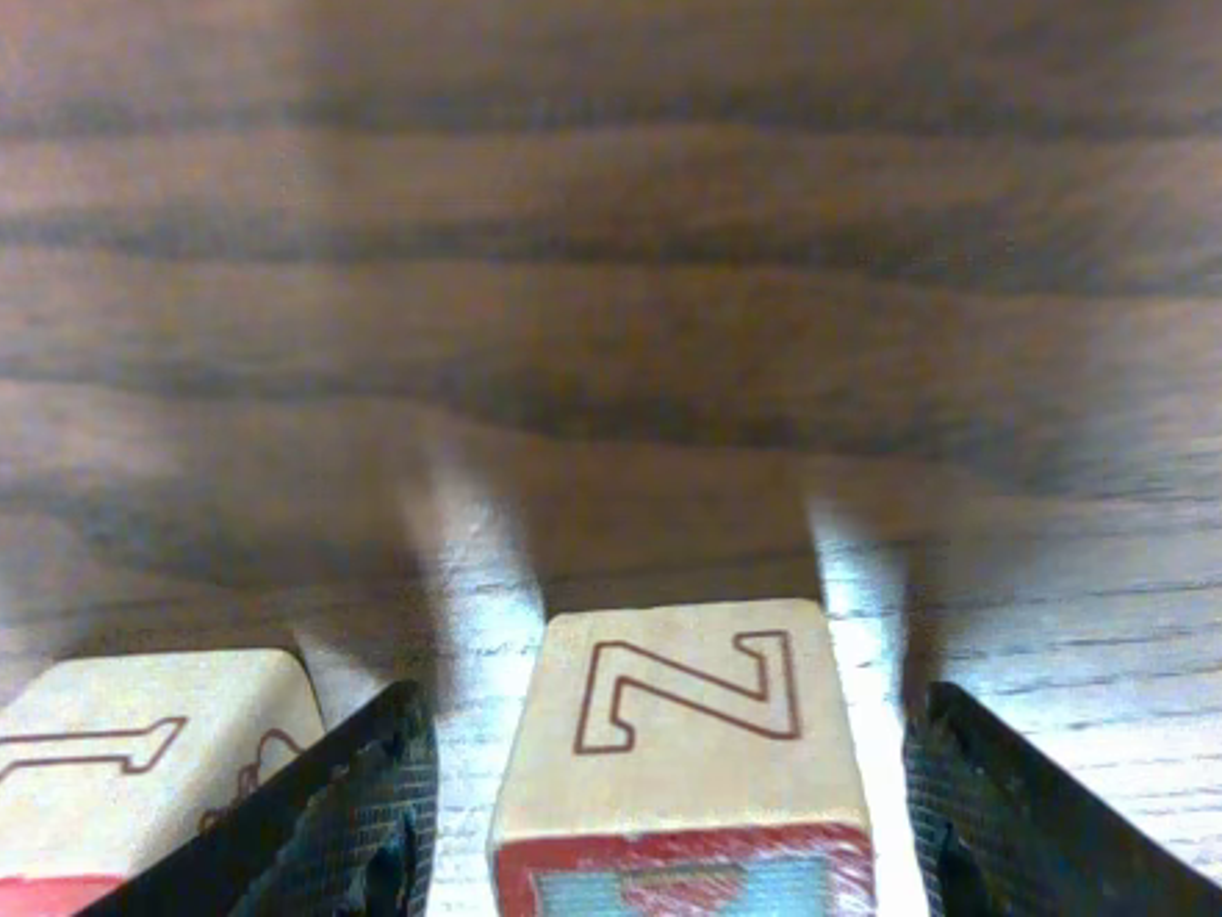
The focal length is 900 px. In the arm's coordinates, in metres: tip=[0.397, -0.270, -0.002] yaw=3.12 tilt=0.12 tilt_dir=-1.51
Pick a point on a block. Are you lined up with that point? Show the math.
Block: pixel (680, 793)
Where the gripper would land: (658, 712)
Gap right in the picture ≈ 0.003 m
Gap up in the picture ≈ 0.013 m (measured parallel to the ground, though from here the point appears below the landing spot)
Picture right, in the arm's axes = (cos(yaw), sin(yaw)) = (cos(3.12), sin(3.12)) = (-1.000, 0.022)
Picture up, in the arm's axes = (-sin(yaw), cos(yaw)) = (-0.022, -1.000)
Move = gap right × picture right + gap up × picture up = 0.003 × (-1.000, 0.022) + 0.013 × (-0.022, -1.000) = (-0.003, -0.013) m
Target = tip + move = (0.397, -0.270) + (-0.003, -0.013) = (0.394, -0.283) m
Distance to move = √((-0.003)² + (-0.013)²) = 0.013 m
Lined up (within 0.02 m)? 0.013 < 0.02, so yes
